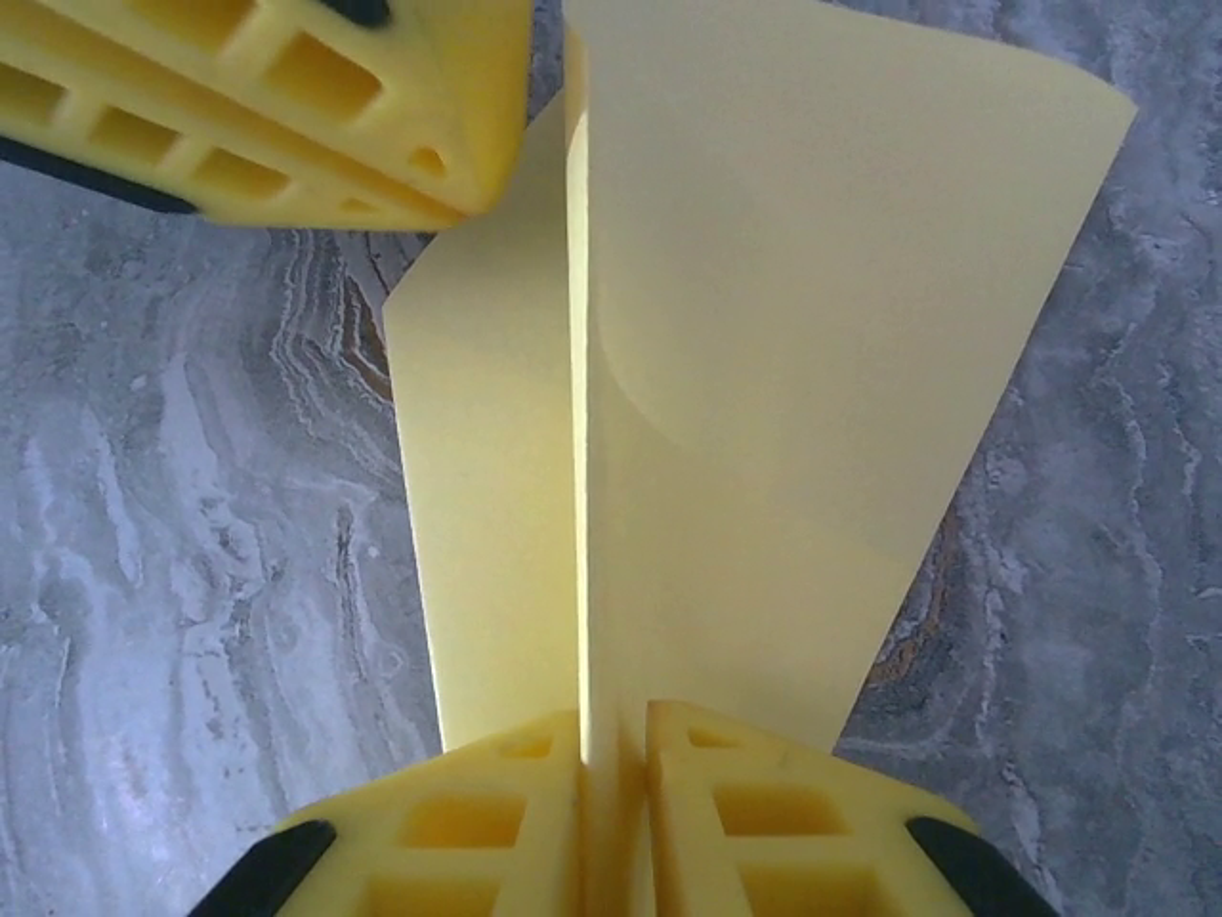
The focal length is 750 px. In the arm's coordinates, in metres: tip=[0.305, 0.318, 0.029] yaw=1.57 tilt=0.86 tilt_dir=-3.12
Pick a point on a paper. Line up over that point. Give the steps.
Paper: at (802, 344)
Where the gripper would land: (622, 742)
Gap right in the image ≈ 0.030 m
Gap up in the image ≈ 0.061 m
Image right, in the arm's axes = (cos(yaw), sin(yaw)) = (cos(1.57), sin(1.57)) = (0.001, 1.000)
Image up, in the arm's axes = (-sin(yaw), cos(yaw)) = (-1.000, 0.001)
Move = gap right * image right + gap up * image up = 0.030 * (0.001, 1.000) + 0.061 * (-1.000, 0.001) = (-0.061, 0.030) m
Goal = tip + move = (0.305, 0.318) + (-0.061, 0.030) = (0.244, 0.348) m
Distance to move = sqrt((-0.061)^2 + 0.030^2) = 0.068 m
Lined up to begin with (within 0.02 m)? 0.068 >= 0.02, so no
